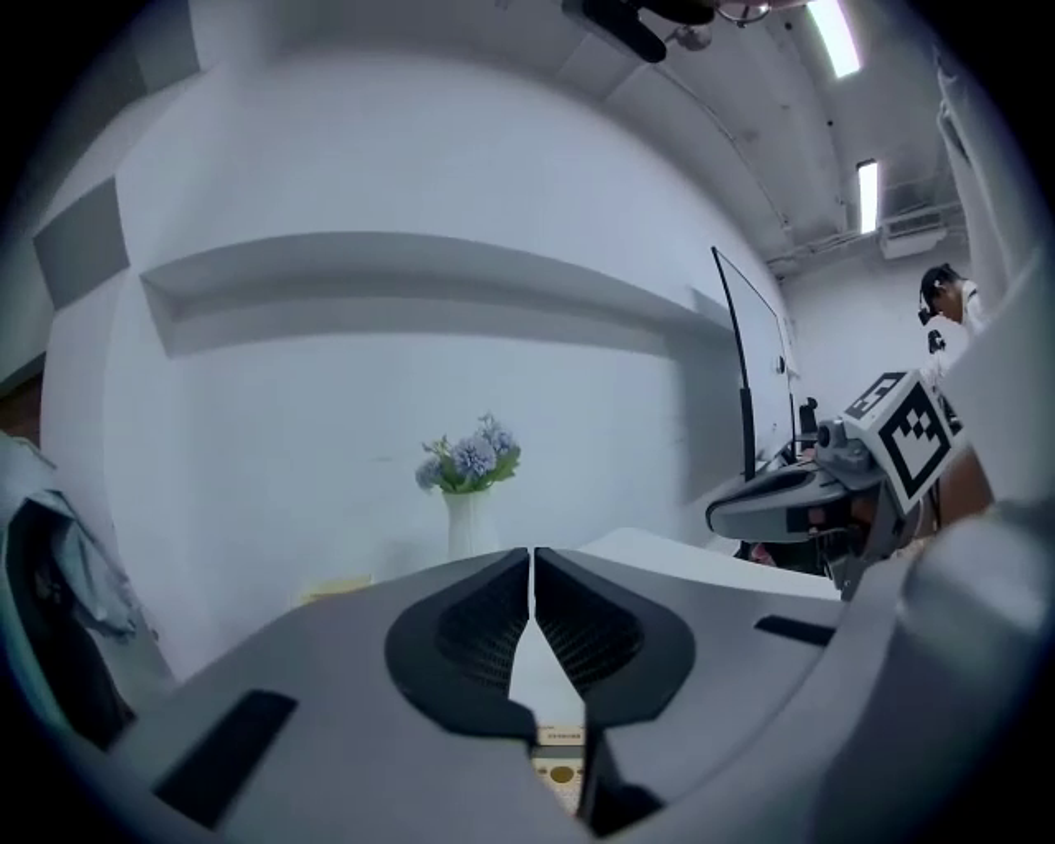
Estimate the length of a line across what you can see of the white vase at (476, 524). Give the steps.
Real size: about 6.8 cm
Edge pixels: (449, 526), (492, 523)
Size in the image = sqrt((492 - 449)^2 + (526 - 523)^2) = 43 px
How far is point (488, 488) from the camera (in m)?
0.39
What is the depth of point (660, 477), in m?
0.95
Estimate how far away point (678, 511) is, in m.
1.01
